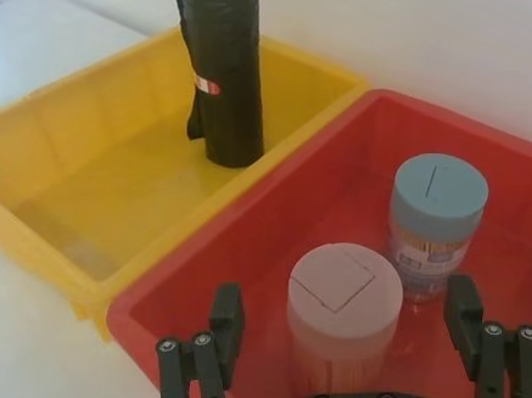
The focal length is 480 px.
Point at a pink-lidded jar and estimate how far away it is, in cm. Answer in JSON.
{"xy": [345, 309], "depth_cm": 19.7}
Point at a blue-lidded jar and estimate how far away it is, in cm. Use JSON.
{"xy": [436, 224], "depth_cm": 24.1}
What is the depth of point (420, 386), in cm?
26.2
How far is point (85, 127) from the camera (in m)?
0.359
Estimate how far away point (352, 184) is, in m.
0.359
